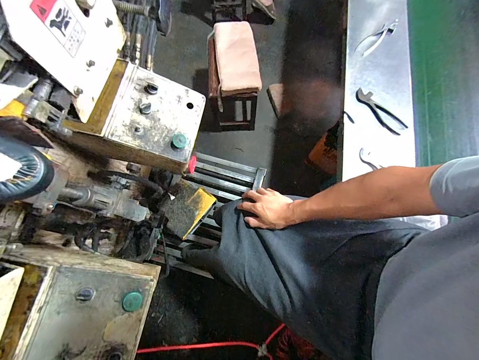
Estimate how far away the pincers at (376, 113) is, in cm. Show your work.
Edge pixels: (355, 92), (400, 134)
Real size ≈ 20.4 cm
Apparent size = sqrt((400 - 355)^2 + (134 - 92)^2) = 62 px
Focal length ≈ 220 px
Depth = focal length * real size / apparent size = 220 * 20.4 / 62 = 72.4 cm
